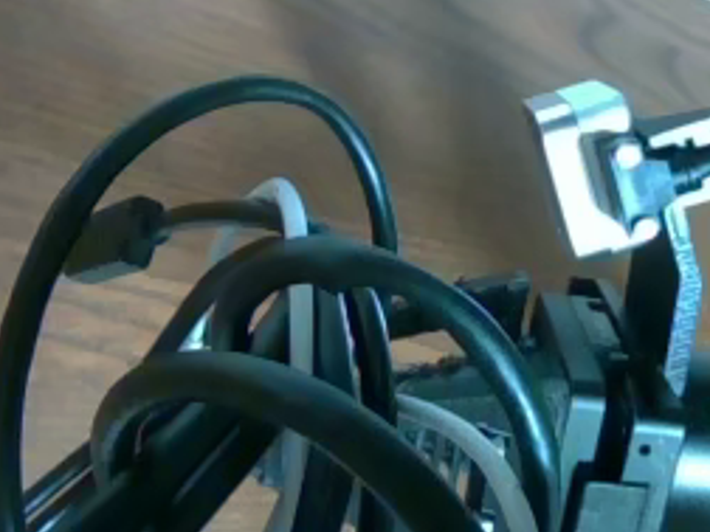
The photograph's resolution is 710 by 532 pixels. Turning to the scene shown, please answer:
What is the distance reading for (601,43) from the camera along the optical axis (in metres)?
0.632

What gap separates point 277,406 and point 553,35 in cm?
55.8

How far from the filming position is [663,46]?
678 millimetres

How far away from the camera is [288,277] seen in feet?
0.370

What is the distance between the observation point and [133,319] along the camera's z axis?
407mm

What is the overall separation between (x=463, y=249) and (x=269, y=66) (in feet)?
0.472

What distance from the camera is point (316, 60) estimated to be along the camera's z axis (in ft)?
1.595

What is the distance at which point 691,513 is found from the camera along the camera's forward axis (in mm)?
230

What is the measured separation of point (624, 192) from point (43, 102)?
0.274 m

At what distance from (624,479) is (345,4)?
0.361 m

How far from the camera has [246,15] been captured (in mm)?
469

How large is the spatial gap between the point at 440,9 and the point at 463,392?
37.7cm

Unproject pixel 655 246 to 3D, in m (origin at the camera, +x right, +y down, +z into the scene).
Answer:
(0.076, -0.005, 0.222)

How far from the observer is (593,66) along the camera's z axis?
621 mm

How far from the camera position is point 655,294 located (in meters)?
0.225

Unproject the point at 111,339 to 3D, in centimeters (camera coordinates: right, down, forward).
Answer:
(-9.6, 3.0, 40.0)

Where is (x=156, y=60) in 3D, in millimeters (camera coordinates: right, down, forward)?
(-86, -92, 437)
